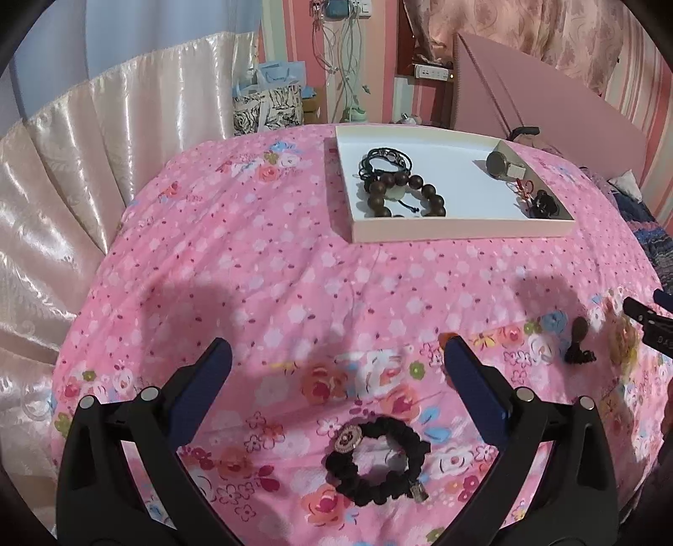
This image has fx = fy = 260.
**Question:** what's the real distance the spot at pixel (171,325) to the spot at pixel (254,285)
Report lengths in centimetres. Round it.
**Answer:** 9

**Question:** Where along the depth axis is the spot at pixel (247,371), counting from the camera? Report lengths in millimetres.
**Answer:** 186

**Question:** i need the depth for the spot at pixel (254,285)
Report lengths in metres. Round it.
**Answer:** 0.24

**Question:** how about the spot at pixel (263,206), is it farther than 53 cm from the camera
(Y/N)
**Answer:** N

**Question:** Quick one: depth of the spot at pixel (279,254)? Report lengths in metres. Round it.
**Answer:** 0.26

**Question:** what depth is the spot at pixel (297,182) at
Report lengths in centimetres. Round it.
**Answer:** 34

